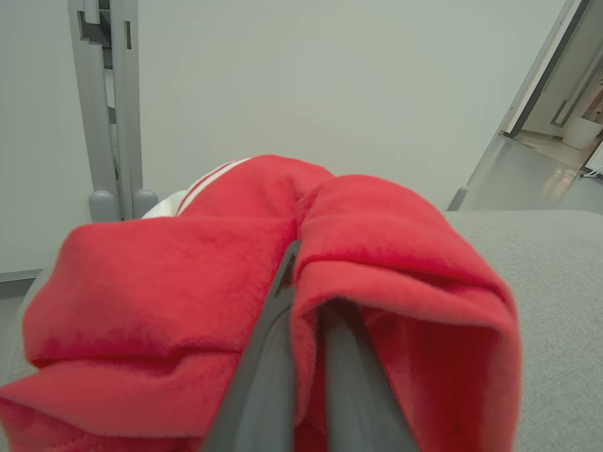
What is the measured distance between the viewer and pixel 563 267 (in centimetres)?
38.9

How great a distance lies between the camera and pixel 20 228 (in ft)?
1.629

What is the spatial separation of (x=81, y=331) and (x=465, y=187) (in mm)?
1096

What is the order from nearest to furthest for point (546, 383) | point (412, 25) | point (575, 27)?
point (546, 383), point (412, 25), point (575, 27)

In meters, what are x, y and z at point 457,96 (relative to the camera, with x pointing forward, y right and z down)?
(0.755, 0.385, -0.320)

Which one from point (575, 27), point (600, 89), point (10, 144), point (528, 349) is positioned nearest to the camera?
point (528, 349)

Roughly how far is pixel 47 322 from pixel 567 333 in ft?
1.264

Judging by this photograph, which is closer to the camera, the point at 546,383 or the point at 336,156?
the point at 546,383

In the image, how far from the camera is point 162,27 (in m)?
0.430

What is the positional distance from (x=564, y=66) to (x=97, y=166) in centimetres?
411.7

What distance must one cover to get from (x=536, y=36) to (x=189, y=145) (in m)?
0.882

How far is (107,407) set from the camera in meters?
0.080

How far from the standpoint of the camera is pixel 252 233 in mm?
109

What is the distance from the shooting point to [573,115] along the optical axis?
11.623ft

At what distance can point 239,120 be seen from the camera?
21.89 inches

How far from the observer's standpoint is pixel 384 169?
2.597ft

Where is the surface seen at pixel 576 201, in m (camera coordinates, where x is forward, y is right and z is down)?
(2.128, 1.935, -0.170)

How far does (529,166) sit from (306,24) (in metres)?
2.953

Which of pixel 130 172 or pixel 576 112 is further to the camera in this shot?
pixel 576 112

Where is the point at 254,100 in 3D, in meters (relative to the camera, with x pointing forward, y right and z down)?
(0.548, -0.084, -0.224)

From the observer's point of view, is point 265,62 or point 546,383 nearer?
point 546,383

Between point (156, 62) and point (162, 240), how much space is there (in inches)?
18.14

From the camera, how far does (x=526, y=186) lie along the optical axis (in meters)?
2.184
